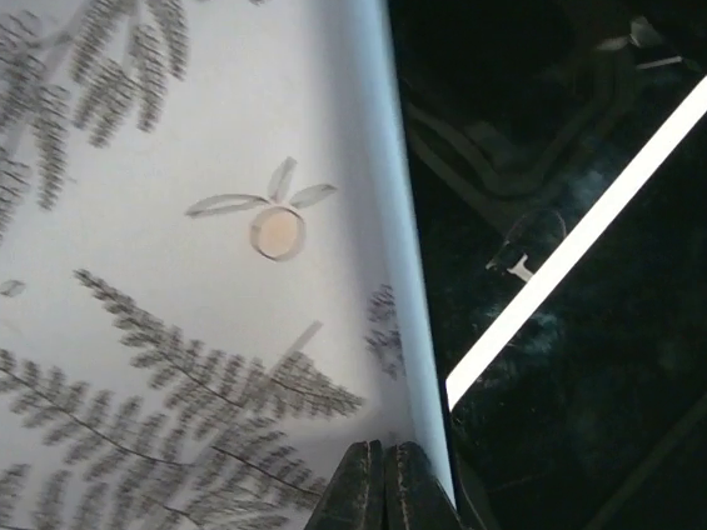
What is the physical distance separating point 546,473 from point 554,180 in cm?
5.6

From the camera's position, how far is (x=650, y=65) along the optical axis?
94 mm

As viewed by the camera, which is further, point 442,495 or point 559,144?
point 559,144

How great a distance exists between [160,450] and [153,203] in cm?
4.1

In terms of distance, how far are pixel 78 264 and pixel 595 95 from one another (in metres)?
0.09

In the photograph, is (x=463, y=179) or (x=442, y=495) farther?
(x=463, y=179)

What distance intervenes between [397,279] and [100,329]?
0.158ft

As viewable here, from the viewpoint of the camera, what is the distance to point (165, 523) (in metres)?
0.09

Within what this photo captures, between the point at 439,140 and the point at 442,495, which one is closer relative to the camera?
the point at 442,495

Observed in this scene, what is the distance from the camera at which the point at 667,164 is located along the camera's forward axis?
0.10 metres

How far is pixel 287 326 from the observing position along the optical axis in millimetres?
90

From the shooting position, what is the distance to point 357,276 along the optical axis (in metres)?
0.09

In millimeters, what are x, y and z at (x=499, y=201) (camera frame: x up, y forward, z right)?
(11, 94, 25)

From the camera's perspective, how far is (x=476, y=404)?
9.8 cm

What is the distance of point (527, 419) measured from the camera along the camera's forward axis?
100mm

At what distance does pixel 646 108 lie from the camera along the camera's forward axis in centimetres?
9.5

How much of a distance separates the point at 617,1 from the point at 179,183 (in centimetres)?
8.0

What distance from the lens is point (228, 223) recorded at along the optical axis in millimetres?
87

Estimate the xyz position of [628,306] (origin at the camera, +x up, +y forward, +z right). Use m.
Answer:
(-0.008, 0.100, 0.052)

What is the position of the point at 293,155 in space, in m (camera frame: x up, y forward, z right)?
(0.017, 0.087, -0.009)
